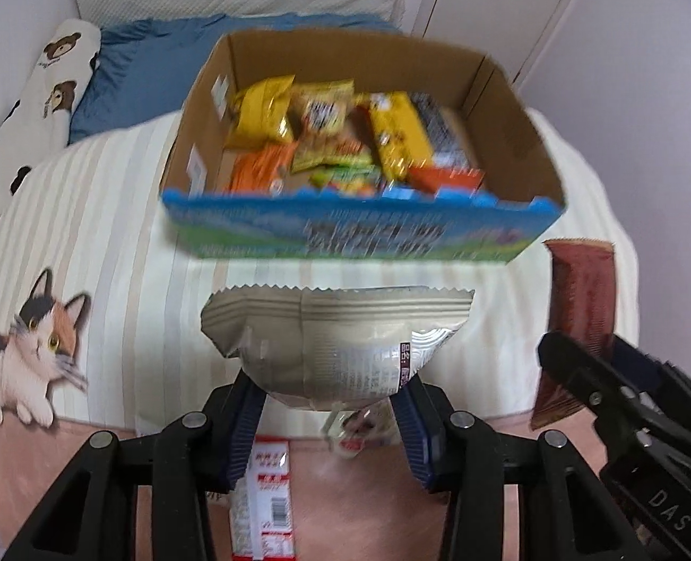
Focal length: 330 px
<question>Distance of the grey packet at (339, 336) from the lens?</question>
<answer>3.4 inches</answer>
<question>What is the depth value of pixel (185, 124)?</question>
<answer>9.8 inches</answer>
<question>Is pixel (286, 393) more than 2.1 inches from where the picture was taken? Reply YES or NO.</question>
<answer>YES</answer>
